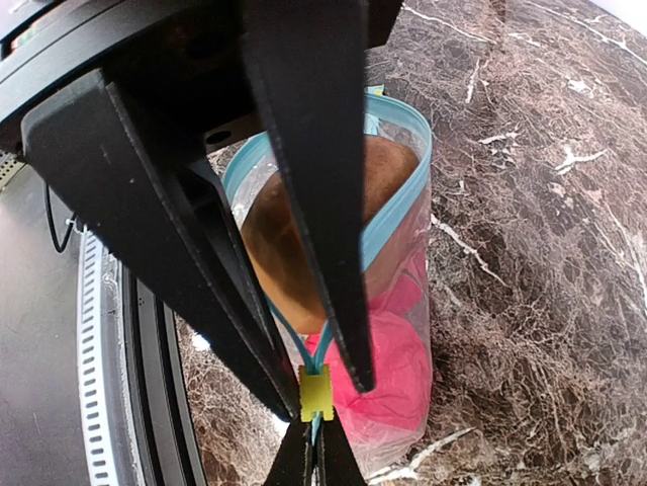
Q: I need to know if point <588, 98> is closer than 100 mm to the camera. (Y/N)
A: N.
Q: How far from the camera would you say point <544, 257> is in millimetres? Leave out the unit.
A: 209
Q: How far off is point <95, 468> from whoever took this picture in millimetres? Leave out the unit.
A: 215
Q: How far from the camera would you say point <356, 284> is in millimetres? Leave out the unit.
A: 61
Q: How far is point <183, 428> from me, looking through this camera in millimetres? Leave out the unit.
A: 220
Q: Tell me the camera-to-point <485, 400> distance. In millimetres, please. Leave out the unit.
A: 180
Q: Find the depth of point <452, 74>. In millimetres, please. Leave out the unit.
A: 319
